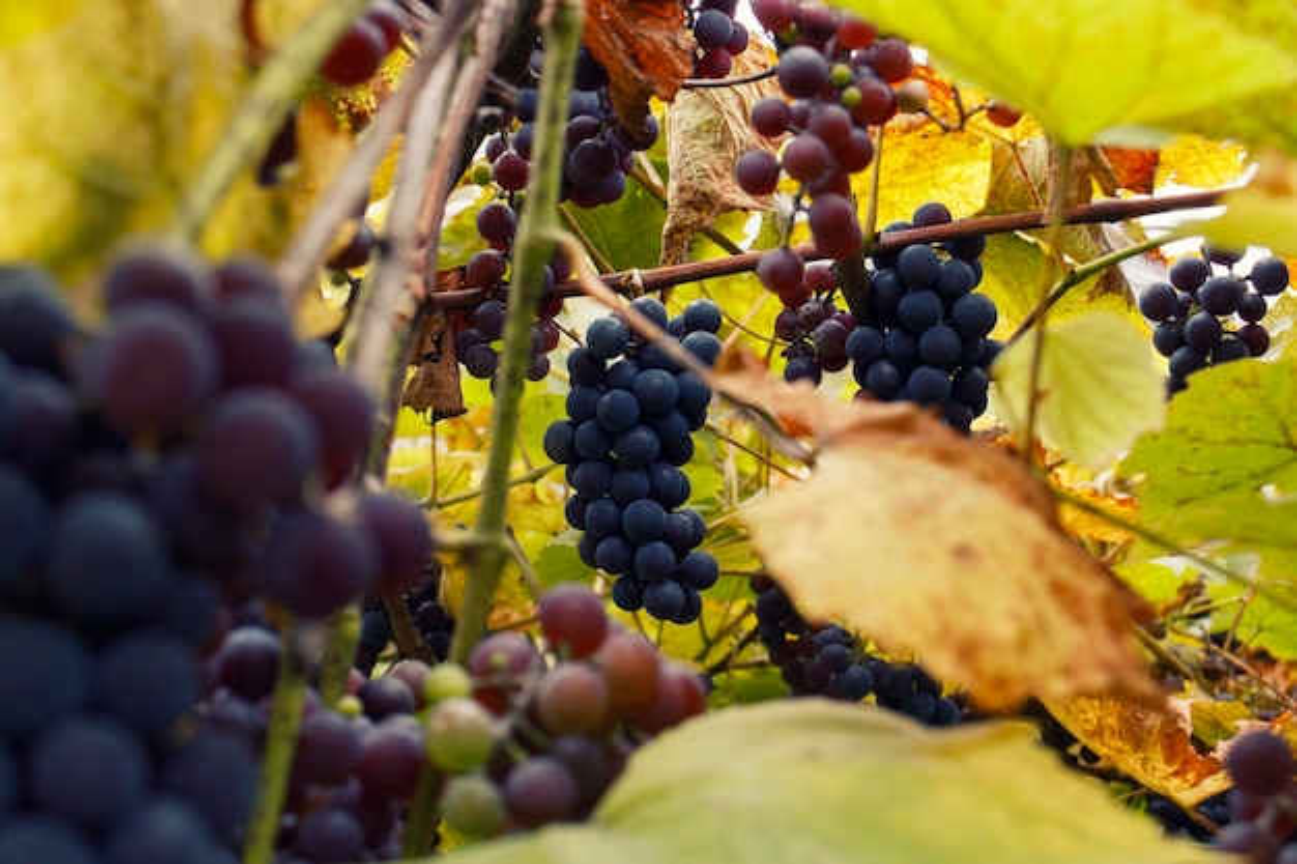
### What is the distance between the camera and the grape leaf at column 941, row 552? Round it.
44 cm

### What is the distance between the camera and the hanging grape bunch at column 641, row 461? Round it.
76 cm

### What is the distance between the camera and the grape stem at column 883, row 245? Round it.
76 cm

